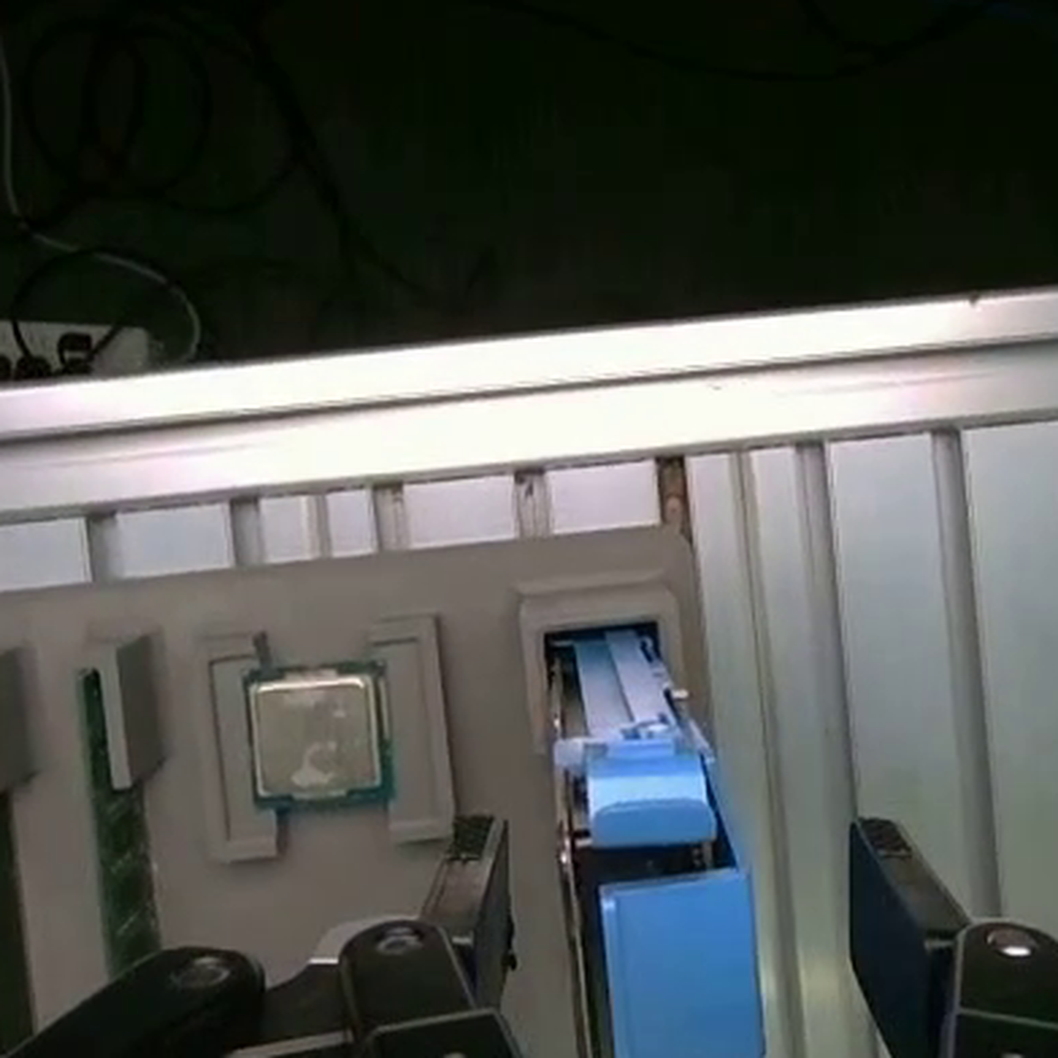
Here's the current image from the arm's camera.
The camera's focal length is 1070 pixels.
Operator: Teleop here, how wide is the processor chip so I can set the jaws?
Robot: around 35 mm
Operator: Which one is farther, camera-wise: the disk or the processor chip?
Robot: the processor chip
Operator: Find the depth of the grey parts tray.
Robot: around 291 mm
